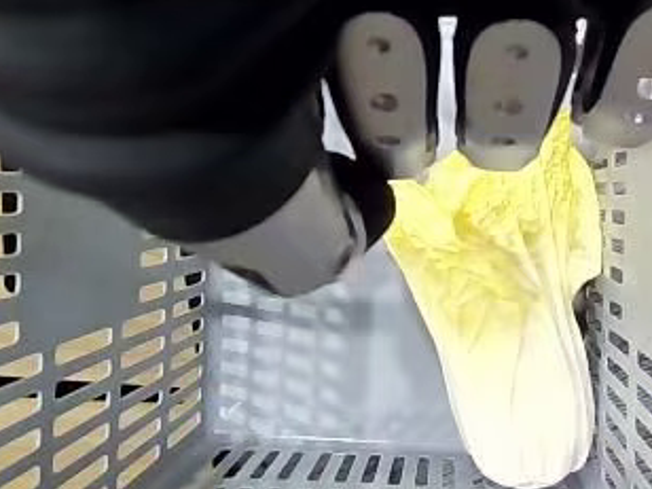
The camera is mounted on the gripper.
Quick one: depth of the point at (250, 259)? 98 millimeters
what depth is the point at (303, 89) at 70 millimeters
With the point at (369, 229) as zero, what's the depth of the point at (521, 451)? 182 millimeters
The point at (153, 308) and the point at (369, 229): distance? 241 millimeters
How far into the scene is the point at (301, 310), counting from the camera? 354 millimeters
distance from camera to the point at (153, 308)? 332 millimeters
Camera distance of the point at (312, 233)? 97 millimeters
